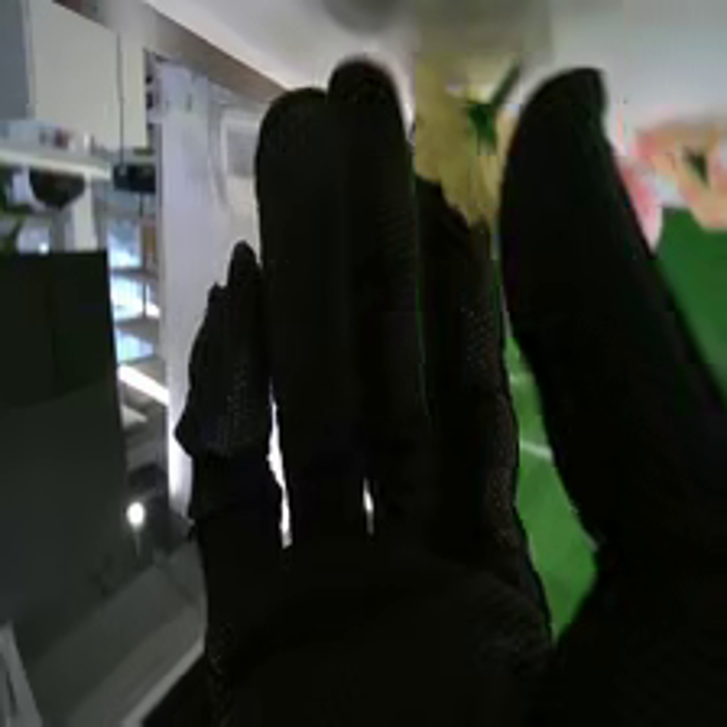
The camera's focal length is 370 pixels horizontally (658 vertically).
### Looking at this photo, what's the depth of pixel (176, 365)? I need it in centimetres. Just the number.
305.6

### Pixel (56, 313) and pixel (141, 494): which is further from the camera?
pixel (141, 494)

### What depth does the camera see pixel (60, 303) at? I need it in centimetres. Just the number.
67.0

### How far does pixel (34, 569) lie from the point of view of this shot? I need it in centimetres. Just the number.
66.9

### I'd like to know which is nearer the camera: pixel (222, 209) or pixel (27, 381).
pixel (27, 381)

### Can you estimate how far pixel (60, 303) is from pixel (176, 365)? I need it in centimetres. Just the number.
259.8

